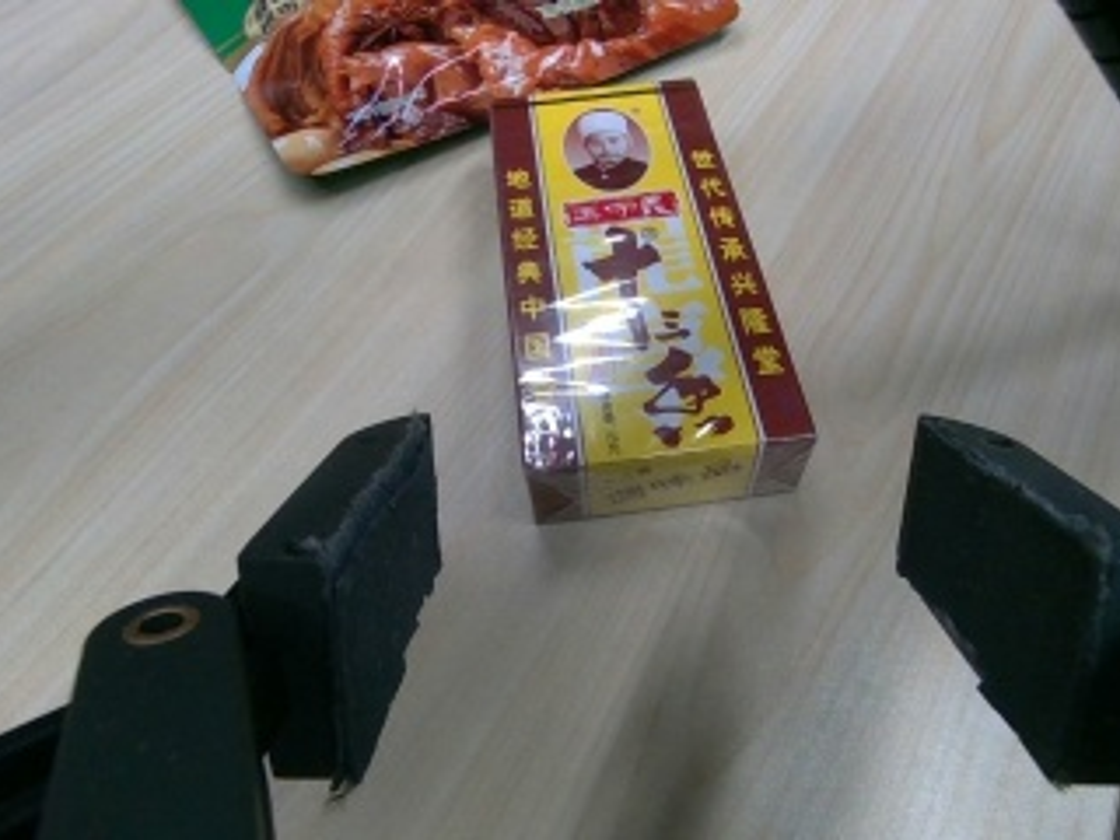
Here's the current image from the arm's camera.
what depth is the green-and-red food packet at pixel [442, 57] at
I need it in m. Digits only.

0.242

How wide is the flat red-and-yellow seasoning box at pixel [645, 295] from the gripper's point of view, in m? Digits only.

0.058

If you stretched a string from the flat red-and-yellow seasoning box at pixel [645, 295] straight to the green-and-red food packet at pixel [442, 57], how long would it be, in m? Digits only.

0.130

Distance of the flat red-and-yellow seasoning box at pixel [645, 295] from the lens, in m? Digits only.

0.170

